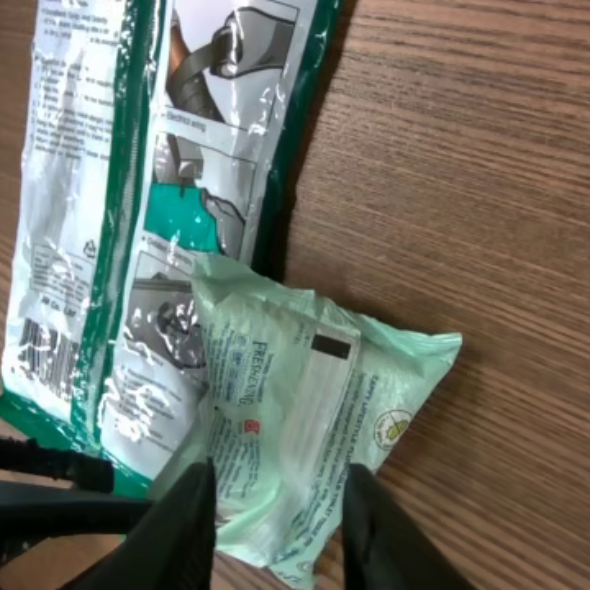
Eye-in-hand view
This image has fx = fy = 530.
If the pale green wipes pack and the package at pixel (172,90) traded places in a tray, with the pale green wipes pack moving to where the package is, which way in the image would the pale green wipes pack move, left or right? Left
If you slide a sheet of paper down over the printed photo from its top edge, which of the barcode or the package gets hidden first? The package
From the viewpoint of someone looking back toward the camera, is the barcode right of the pale green wipes pack? Yes
If the arm on the image's right takes whichever of the two is further right, which does it take, the package or the barcode? The package
Under the rule 'ignore the pale green wipes pack unless it is the farther of it and the barcode from the lens', is the pale green wipes pack ignored? Yes
